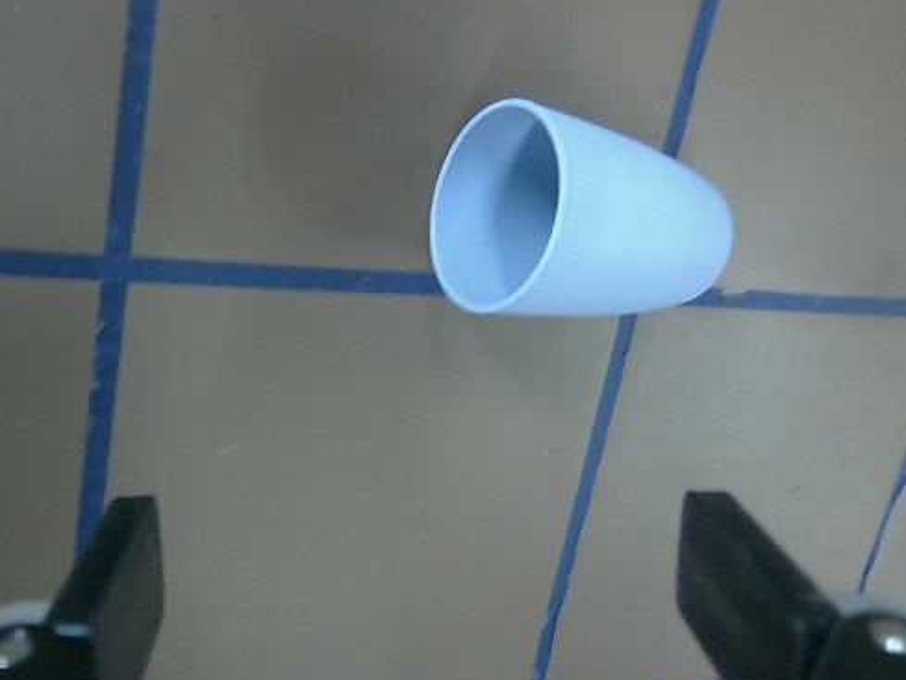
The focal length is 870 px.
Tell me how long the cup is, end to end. About 119 mm
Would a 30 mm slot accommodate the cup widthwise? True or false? False
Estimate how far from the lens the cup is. About 290 mm
